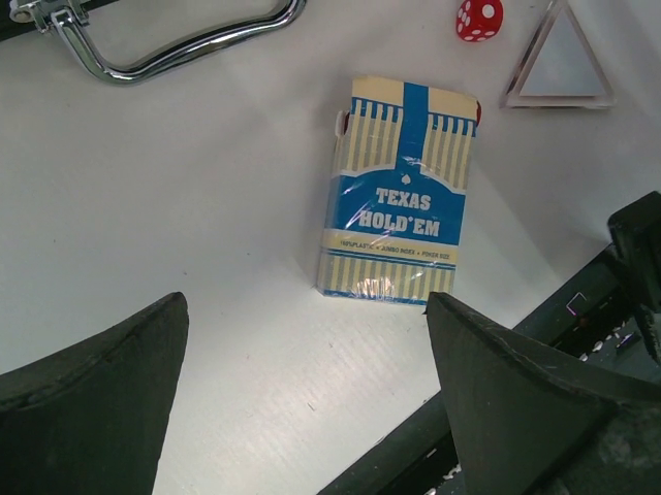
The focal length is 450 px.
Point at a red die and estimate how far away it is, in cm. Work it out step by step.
Location: (479, 19)
Edge pixels: (455, 21), (502, 21)
Size in the image = 502 - 455 = 47 px
Real size: about 2.3 cm
Distance = focal length * real size / size in the image = 450 * 2.3 / 47 = 22.0 cm
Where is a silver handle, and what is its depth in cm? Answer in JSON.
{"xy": [182, 46], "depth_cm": 20.8}
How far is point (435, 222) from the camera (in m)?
0.218
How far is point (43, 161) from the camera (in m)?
0.206
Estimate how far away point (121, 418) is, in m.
0.095
